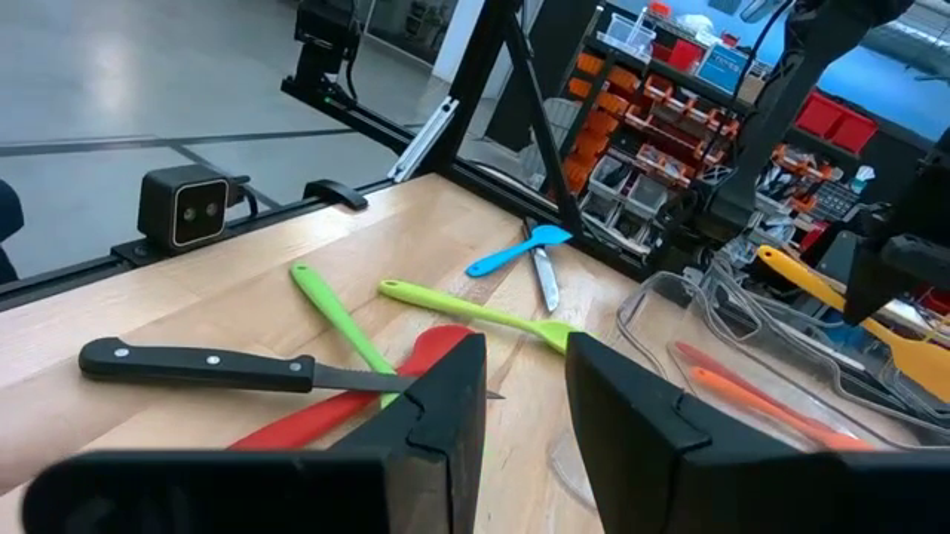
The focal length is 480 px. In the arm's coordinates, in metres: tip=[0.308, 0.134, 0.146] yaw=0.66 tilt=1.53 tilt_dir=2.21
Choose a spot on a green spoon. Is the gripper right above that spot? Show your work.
Green spoon: at (552, 331)
Where the gripper would land: below the picture
Gap right in the picture ≈ 0.108 m
Gap up in the picture ≈ 0.269 m
Picture right, in the arm's axes = (cos(yaw), sin(yaw)) = (cos(0.66), sin(0.66)) = (0.790, 0.613)
Picture up, in the arm's axes = (-sin(yaw), cos(yaw)) = (-0.613, 0.790)
Move = gap right × picture right + gap up × picture up = 0.108 × (0.790, 0.613) + 0.269 × (-0.613, 0.790) = (-0.080, 0.279) m
New position = tip + move = (0.308, 0.134) + (-0.080, 0.279) = (0.228, 0.413) m
Length of the move = √((-0.080)² + 0.279²) = 0.290 m
Lined up (within 0.02 m)? 0.290 ≥ 0.02, so no
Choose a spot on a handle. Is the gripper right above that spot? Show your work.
Handle: at (113, 361)
Where the gripper would land: below the picture
Gap right in the picture ≈ -0.143 m
Gap up in the picture ≈ 0.093 m
Picture right, in the arm's axes = (cos(yaw), sin(yaw)) = (cos(0.66), sin(0.66)) = (0.790, 0.613)
Picture up, in the arm's axes = (-sin(yaw), cos(yaw)) = (-0.613, 0.790)
Move = gap right × picture right + gap up × picture up = -0.143 × (0.790, 0.613) + 0.093 × (-0.613, 0.790) = (-0.170, -0.014) m
New position = tip + move = (0.308, 0.134) + (-0.170, -0.014) = (0.138, 0.120) m
Length of the move = √((-0.170)² + (-0.014)²) = 0.171 m
Lined up (within 0.02 m)? 0.171 ≥ 0.02, so no
